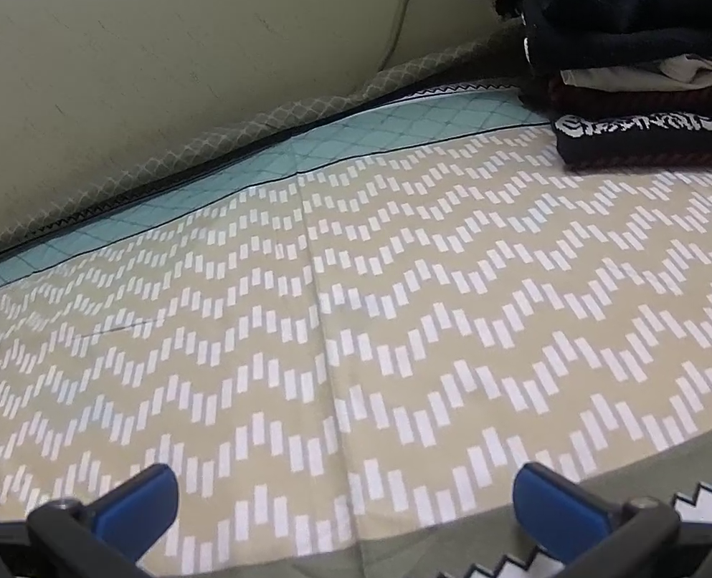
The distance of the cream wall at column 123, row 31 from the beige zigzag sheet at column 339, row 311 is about 12.4 inches.
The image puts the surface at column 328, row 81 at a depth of 17.1 inches.
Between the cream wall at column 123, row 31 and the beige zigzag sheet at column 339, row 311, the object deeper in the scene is the cream wall.
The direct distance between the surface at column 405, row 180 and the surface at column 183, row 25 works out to 9.1 inches.
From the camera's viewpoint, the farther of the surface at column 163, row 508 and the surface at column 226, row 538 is the surface at column 226, row 538.
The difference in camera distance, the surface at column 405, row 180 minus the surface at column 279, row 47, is -3.7 inches.
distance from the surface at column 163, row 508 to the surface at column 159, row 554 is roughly 1.8 inches
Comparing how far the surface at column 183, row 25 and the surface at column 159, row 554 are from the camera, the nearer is the surface at column 159, row 554.
